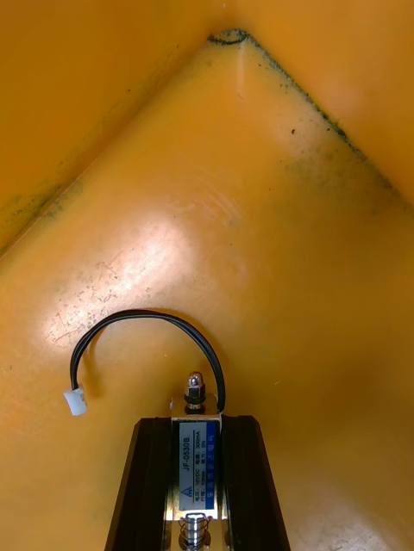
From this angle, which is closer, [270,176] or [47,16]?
[47,16]

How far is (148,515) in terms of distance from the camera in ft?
0.23

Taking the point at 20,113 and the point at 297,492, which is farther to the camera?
the point at 297,492

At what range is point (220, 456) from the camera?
0.298 ft

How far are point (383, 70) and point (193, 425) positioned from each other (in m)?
0.10

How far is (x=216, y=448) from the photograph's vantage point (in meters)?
0.09

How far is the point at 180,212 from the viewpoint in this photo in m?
0.10

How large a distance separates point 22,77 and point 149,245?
0.05 meters

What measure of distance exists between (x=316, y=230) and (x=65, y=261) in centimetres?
7.9

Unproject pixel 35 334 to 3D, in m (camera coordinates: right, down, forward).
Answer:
(-0.055, 0.023, 0.113)

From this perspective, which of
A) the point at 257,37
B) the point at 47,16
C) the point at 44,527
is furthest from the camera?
the point at 44,527

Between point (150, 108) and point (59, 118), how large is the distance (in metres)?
0.03

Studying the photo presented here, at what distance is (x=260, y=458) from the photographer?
0.08 m

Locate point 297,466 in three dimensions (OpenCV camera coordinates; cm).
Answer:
(3.0, 6.2, 10.4)

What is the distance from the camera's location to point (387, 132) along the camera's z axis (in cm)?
8.1

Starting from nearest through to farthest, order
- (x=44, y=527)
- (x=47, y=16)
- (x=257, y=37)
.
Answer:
(x=47, y=16)
(x=257, y=37)
(x=44, y=527)

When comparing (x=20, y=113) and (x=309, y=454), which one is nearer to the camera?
(x=20, y=113)

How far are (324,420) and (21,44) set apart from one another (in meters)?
0.12

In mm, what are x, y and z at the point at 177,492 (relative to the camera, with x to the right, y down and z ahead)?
(-6, 59, 89)

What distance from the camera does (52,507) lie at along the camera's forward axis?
11.6cm

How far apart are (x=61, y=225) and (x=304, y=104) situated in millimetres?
83

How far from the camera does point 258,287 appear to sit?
4.02 inches

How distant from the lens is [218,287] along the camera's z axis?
0.10 meters
